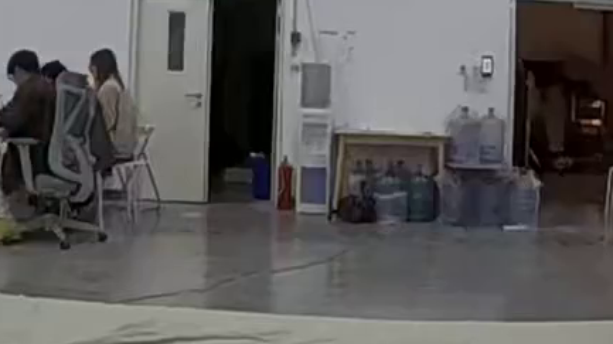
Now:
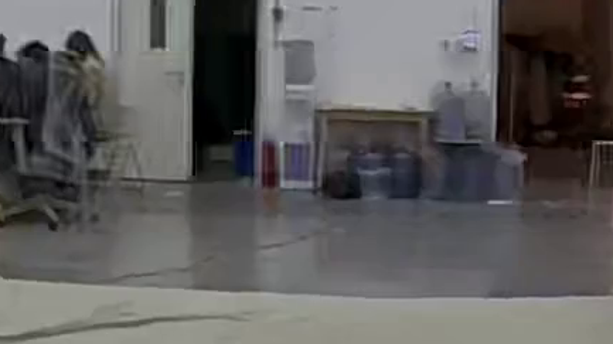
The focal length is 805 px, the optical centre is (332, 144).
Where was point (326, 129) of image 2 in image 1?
[342, 153]
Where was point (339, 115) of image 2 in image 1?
[356, 139]
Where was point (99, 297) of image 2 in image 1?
[121, 315]
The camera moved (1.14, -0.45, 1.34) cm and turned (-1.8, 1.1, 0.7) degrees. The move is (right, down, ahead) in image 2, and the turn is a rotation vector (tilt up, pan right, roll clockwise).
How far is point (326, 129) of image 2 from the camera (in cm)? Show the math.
Match in image 1: (342, 153)
Lens distortion: small
With the camera's turn undone = (342, 153) rotated by (1.8, -1.1, -0.7) degrees = (326, 128)
Shift in y = 128 - 129 = -1 px, too small to triangulate
Depth by eye ≈ 687.2 cm
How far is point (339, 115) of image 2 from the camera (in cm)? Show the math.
Match in image 1: (356, 139)
Lens distortion: small
With the camera's turn undone = (356, 139) rotated by (1.8, -1.1, -0.7) degrees = (340, 114)
Shift in x = 340 - 339 = 1 px, too small to triangulate
Depth by eye ≈ 687.1 cm
